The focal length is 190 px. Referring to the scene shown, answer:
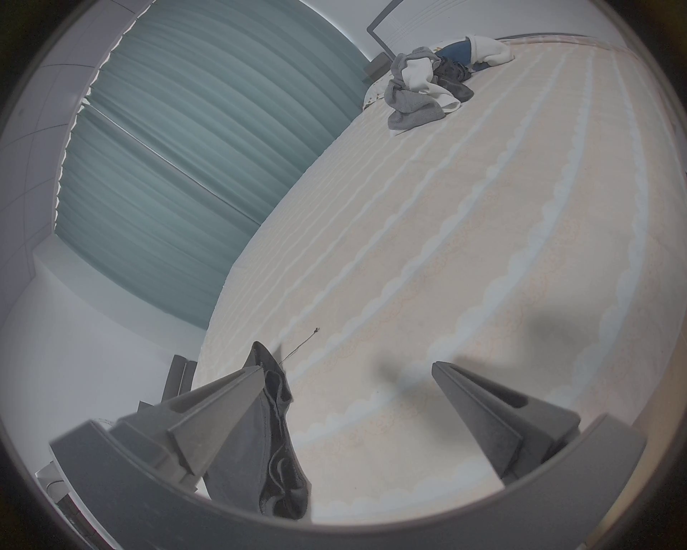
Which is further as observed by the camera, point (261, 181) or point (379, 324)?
point (261, 181)

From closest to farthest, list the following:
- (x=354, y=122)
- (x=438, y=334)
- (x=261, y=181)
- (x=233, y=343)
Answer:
(x=438, y=334), (x=233, y=343), (x=354, y=122), (x=261, y=181)

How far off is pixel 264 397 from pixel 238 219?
1.664m

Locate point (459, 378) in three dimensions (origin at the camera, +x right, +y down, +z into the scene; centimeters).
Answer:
(5.2, 4.6, 6.9)

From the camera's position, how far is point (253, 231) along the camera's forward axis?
158.3 centimetres

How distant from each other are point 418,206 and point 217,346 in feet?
2.321

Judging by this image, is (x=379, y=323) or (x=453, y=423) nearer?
(x=453, y=423)

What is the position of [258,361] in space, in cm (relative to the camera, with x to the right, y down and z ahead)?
(-11.5, 11.5, 22.4)

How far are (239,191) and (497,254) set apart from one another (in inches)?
67.89

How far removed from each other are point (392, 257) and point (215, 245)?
186.8 centimetres

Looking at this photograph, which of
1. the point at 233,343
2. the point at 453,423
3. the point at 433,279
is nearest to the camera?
the point at 453,423

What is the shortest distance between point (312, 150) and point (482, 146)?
59.31 inches

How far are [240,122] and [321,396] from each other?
1731 millimetres

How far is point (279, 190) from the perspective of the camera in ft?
4.762

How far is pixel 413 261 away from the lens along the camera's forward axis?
0.173m

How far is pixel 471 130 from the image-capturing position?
7.70 inches

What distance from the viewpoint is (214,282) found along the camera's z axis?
1.746m

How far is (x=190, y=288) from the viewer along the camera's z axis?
1.678 metres

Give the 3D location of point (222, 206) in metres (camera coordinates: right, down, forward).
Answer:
(-1.046, -0.594, 1.372)

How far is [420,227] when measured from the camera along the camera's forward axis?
0.612 ft

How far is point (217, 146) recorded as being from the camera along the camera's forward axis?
1092 mm

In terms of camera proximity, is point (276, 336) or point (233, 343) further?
point (233, 343)

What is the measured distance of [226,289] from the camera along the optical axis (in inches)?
38.46
